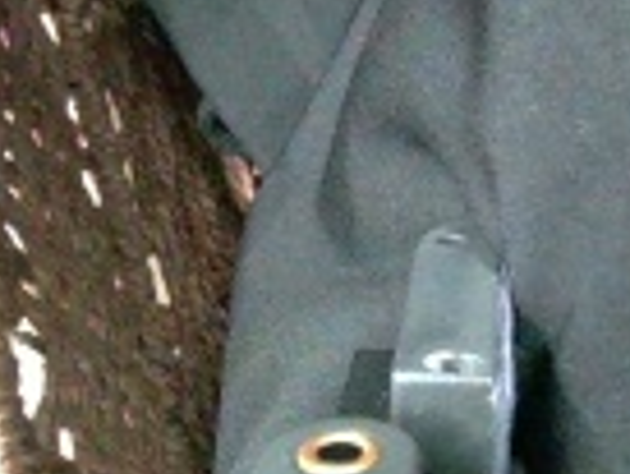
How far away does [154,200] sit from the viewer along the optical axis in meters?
0.27

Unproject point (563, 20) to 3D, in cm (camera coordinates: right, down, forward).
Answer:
(2.2, -2.0, 8.8)

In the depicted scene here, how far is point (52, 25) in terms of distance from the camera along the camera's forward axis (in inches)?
10.97

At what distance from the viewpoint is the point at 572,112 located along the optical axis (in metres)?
0.09

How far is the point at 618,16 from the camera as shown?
0.284 ft

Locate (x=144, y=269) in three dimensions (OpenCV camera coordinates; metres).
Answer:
(-0.040, 0.008, 0.259)

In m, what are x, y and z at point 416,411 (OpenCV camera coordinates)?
(0.008, 0.013, 0.074)

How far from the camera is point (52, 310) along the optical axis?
8.17 inches

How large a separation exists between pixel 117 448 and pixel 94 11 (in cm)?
13.4

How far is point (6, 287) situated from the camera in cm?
19.7

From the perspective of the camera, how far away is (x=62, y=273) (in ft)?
0.72

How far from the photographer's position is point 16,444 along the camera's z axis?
0.592 ft

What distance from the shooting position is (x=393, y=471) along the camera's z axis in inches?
2.70
